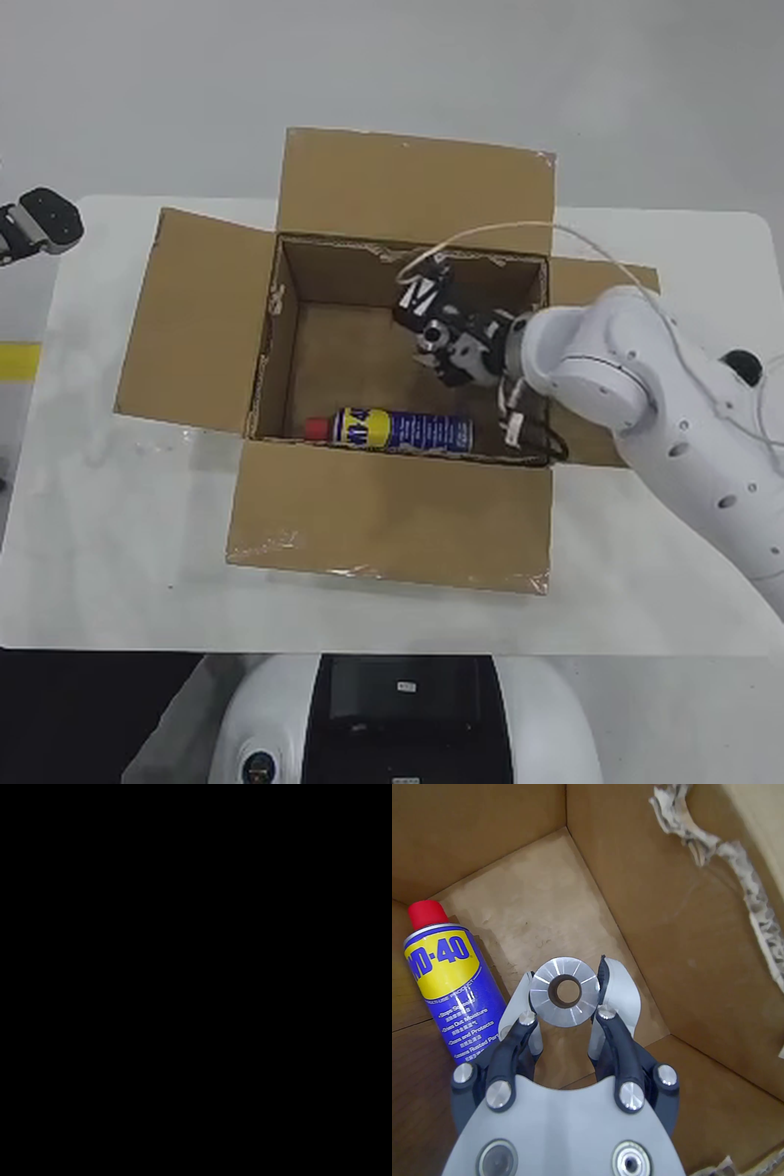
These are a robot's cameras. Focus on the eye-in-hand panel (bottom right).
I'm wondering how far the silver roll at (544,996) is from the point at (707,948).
Approx. 0.098 m
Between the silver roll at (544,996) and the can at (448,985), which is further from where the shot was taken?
The can
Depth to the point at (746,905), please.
Approx. 0.071 m
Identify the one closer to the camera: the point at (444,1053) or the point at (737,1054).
The point at (737,1054)
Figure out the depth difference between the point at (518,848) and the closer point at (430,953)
Approx. 0.061 m
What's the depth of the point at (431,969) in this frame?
Approx. 0.137 m
